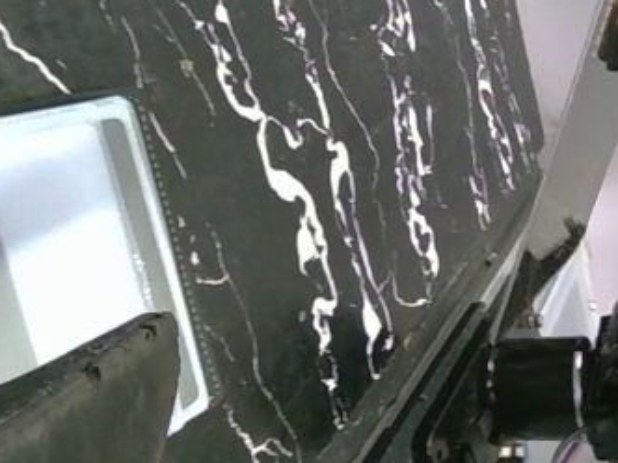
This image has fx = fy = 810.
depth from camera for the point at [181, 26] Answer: about 286 mm
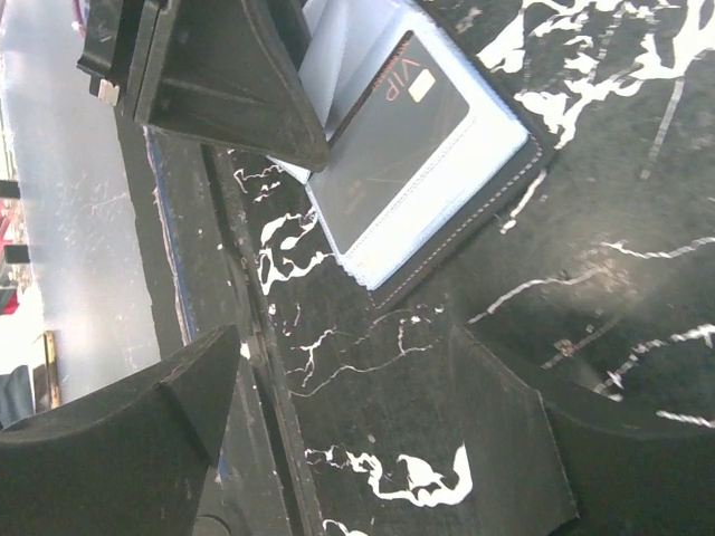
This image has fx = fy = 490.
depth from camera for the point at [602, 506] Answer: about 61 mm
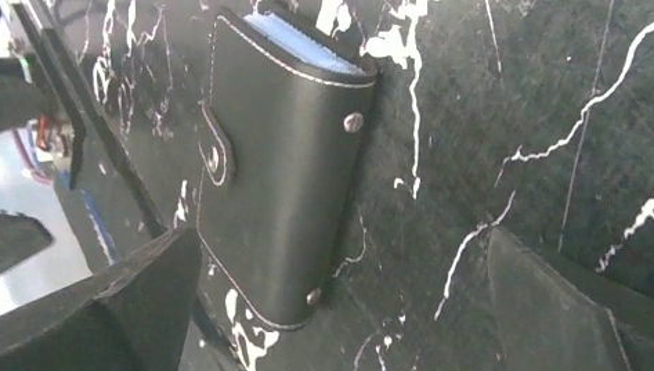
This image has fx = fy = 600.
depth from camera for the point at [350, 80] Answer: about 180 mm
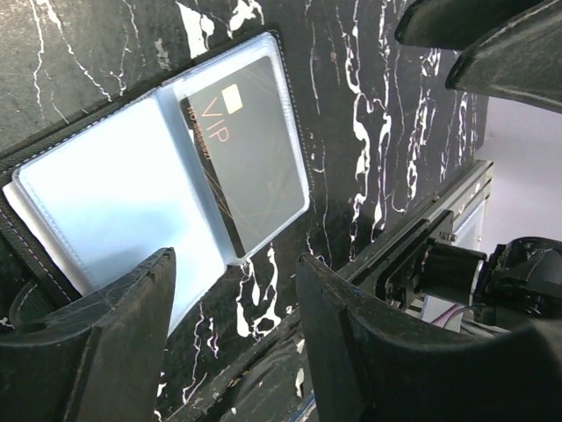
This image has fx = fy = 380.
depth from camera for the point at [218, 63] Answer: about 162 mm
